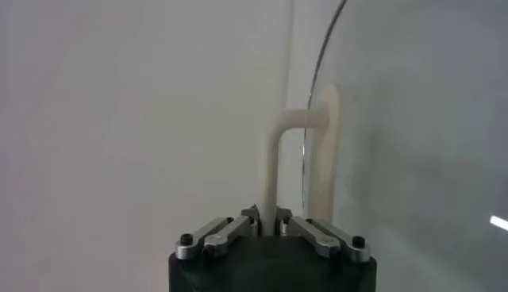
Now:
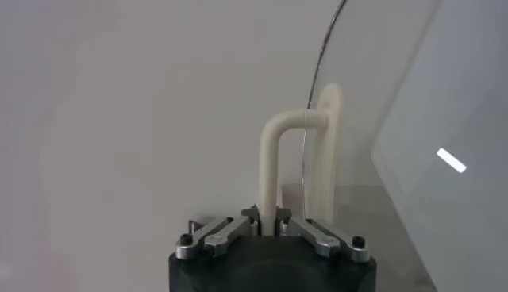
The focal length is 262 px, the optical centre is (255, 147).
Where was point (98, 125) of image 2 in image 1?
out of view
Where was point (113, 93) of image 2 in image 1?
out of view
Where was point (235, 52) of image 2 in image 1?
[106, 96]
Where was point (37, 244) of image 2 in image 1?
out of view
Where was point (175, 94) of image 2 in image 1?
[47, 154]
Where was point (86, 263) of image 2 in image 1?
out of view
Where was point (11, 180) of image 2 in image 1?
out of view
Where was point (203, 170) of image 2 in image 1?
[97, 248]
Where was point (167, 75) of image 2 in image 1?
[34, 132]
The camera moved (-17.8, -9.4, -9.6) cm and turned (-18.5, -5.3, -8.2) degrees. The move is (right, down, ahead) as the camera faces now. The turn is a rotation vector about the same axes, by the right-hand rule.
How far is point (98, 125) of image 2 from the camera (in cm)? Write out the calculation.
Same point in image 1: out of view, so can't triangulate
Estimated depth ~ 74.0 cm
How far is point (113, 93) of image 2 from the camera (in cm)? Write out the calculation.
Same point in image 1: out of view, so can't triangulate
Estimated depth ~ 67.0 cm
